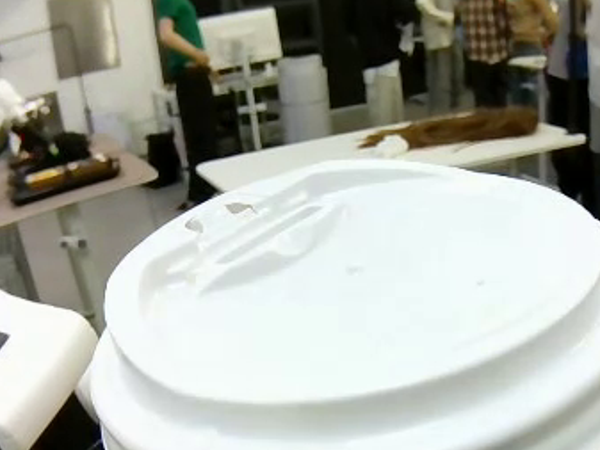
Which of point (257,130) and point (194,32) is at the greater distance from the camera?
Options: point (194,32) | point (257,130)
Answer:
point (257,130)
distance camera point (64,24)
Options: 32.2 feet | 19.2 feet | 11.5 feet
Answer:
19.2 feet
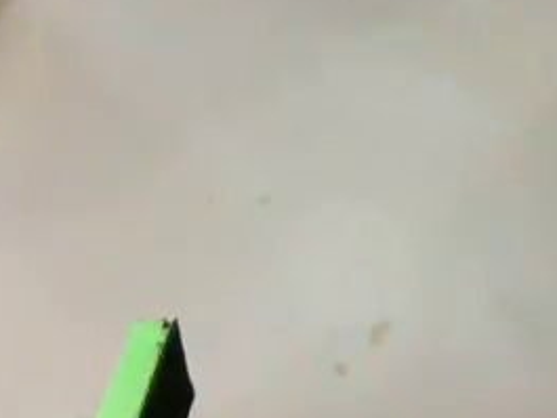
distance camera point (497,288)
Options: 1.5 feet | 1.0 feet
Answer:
1.0 feet
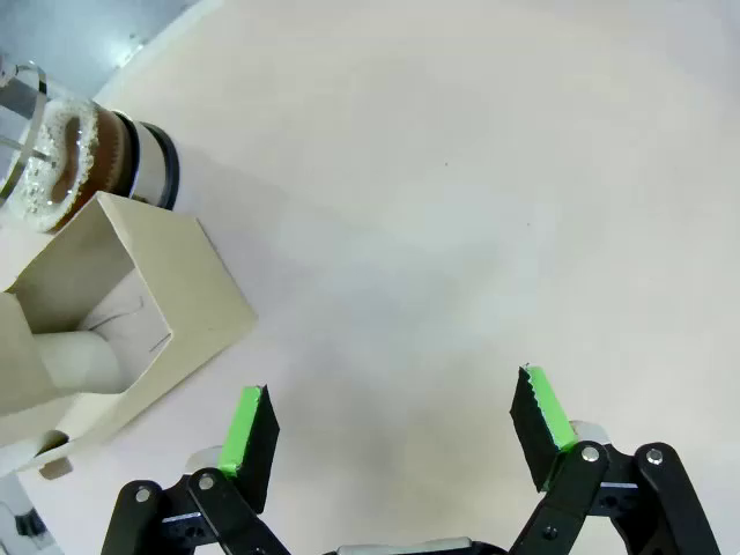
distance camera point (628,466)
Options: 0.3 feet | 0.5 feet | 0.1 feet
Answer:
0.3 feet
